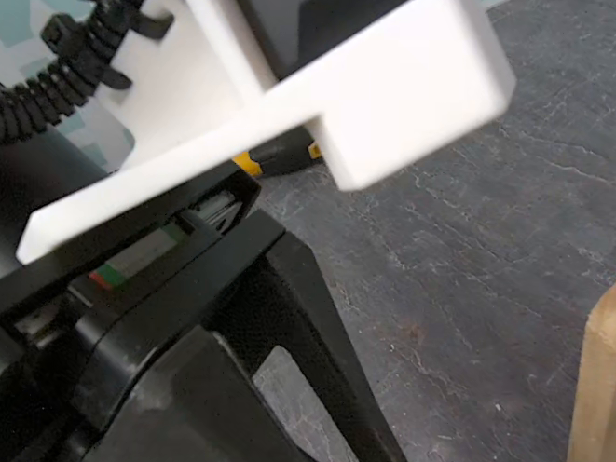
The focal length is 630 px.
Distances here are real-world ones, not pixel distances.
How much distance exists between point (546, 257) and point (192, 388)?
0.366m

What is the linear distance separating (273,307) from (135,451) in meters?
0.052

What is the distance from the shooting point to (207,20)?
108 mm

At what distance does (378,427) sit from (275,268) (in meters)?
0.047

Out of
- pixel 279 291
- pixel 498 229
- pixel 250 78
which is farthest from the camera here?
pixel 498 229

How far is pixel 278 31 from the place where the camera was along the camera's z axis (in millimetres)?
107

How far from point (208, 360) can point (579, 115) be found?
48.1cm

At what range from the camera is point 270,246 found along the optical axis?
0.160m

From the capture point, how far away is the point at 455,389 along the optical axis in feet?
1.259

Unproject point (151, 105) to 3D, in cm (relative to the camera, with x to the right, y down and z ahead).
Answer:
(-3.0, -2.2, 11.8)

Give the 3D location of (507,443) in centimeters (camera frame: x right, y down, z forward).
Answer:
(11.3, 11.3, 35.4)

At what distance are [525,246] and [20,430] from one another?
38.8 centimetres

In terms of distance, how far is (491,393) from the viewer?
0.377 metres

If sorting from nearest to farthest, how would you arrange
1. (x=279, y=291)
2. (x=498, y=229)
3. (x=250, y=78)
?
(x=250, y=78)
(x=279, y=291)
(x=498, y=229)

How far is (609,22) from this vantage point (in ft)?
1.948

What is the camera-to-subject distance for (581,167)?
1.582 feet

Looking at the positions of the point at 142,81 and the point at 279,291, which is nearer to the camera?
the point at 142,81

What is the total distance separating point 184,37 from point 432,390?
0.317 metres

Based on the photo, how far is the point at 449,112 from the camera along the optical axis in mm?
101

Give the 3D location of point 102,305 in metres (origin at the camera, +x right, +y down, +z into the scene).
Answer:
(-0.040, 0.014, 0.121)

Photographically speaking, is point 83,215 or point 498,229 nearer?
point 83,215

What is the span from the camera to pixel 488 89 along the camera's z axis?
0.099 meters
